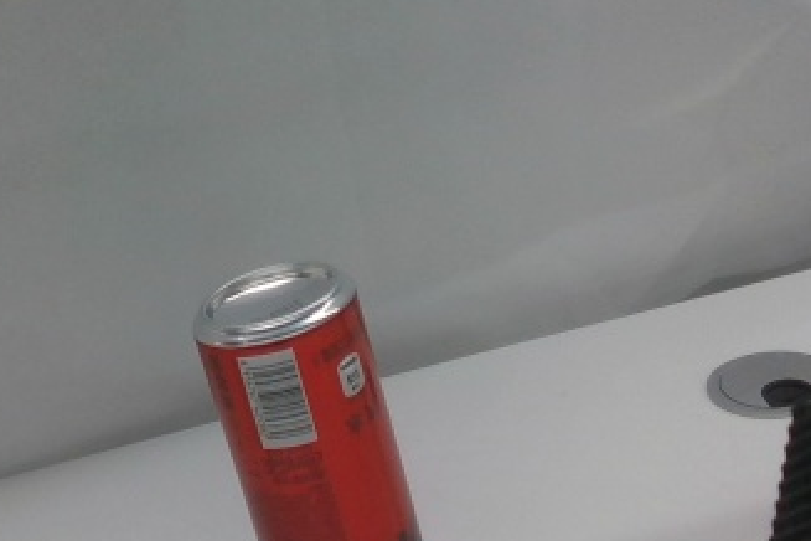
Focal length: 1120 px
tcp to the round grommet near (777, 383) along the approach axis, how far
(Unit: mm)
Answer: about 340 mm
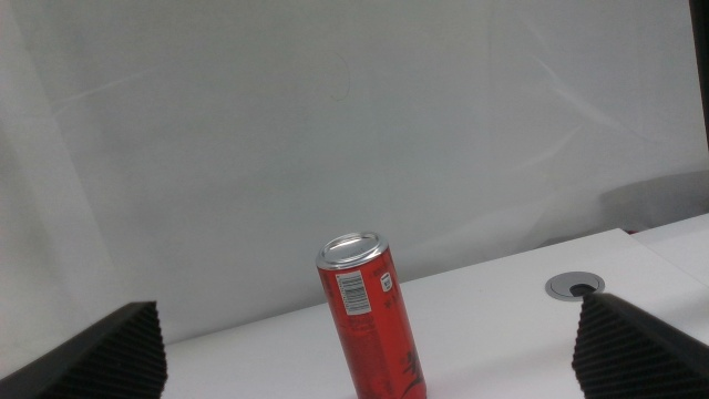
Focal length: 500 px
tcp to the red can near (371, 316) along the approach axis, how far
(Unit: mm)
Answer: about 197 mm
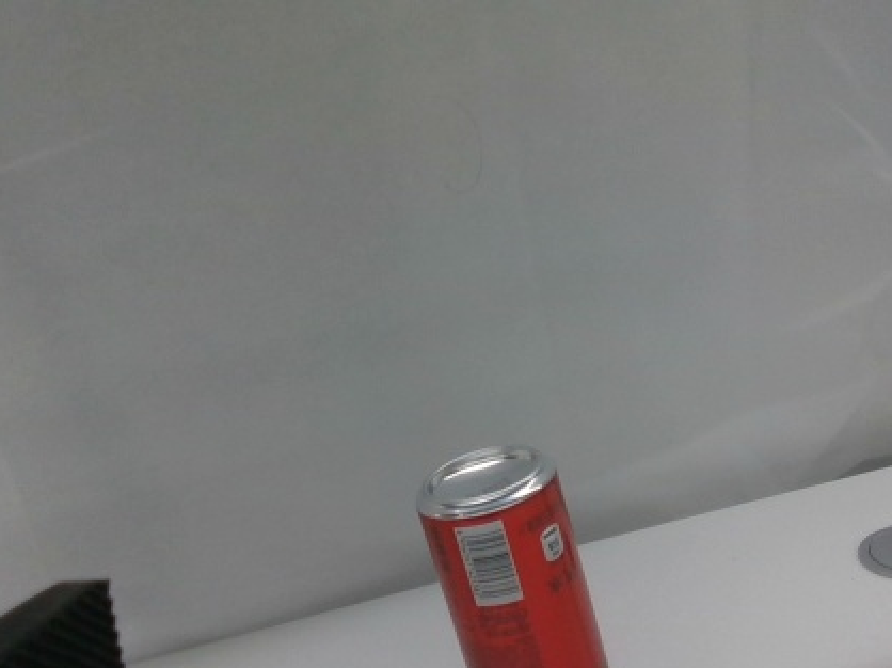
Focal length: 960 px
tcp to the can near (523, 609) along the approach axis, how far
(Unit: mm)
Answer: about 197 mm
